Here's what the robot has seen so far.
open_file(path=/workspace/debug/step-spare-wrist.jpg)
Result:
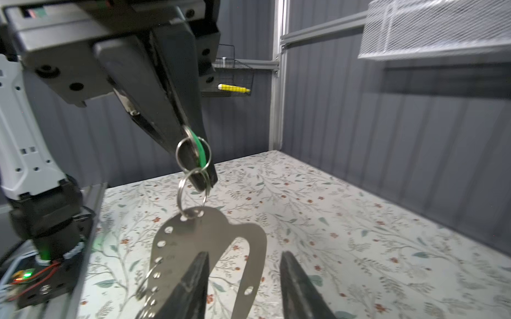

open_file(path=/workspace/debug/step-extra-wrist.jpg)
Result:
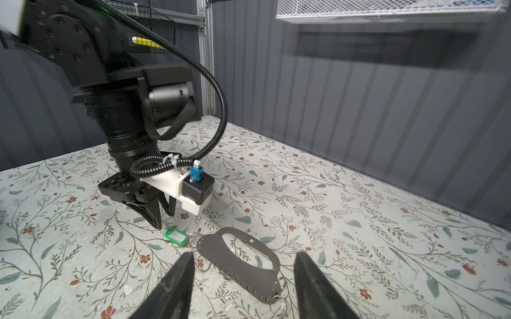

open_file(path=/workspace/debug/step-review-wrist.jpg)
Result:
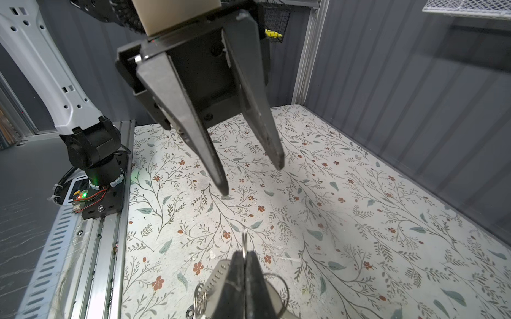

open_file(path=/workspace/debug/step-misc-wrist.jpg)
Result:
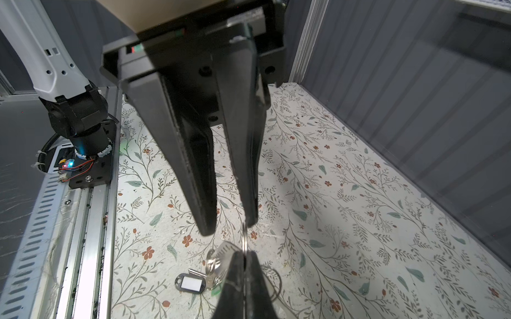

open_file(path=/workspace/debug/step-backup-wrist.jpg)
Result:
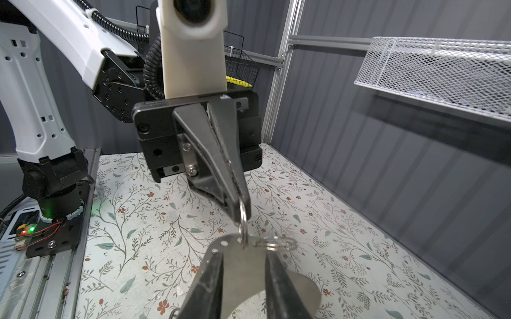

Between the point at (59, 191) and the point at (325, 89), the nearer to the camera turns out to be the point at (59, 191).
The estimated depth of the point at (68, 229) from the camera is 35.8cm.
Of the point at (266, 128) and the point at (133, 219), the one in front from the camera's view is the point at (133, 219).
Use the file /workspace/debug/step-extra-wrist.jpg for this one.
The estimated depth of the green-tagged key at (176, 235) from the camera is 33.1cm.
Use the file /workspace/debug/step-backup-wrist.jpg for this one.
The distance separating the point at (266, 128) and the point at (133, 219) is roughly 73.4cm.
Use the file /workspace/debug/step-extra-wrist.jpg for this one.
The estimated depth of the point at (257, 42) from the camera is 67.0cm.
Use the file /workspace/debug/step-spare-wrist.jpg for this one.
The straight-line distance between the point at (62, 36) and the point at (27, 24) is 1.2cm.
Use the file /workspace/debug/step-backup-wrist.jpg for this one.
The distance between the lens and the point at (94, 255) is 33.7cm.
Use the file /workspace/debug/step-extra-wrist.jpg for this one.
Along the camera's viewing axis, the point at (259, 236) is 35.1cm out.
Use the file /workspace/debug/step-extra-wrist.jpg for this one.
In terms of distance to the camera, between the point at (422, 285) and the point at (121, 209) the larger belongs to the point at (121, 209).
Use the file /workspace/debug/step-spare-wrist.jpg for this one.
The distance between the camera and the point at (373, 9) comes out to 43.0cm.
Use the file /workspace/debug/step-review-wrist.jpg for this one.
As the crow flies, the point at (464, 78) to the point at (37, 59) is 83.8cm.
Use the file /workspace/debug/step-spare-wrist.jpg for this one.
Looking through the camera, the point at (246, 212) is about 49.5cm away.
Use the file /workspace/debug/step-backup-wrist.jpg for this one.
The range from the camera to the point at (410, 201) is 54.9cm.
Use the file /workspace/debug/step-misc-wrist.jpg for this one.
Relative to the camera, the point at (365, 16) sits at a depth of 60.0cm.
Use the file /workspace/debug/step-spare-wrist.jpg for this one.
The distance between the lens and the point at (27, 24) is 6.8cm.
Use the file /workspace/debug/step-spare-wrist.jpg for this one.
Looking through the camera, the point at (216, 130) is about 79.8cm away.
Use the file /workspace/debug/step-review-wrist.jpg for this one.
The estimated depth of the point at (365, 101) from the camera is 66.0cm.
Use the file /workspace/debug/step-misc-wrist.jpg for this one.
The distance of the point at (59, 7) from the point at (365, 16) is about 87.4cm.
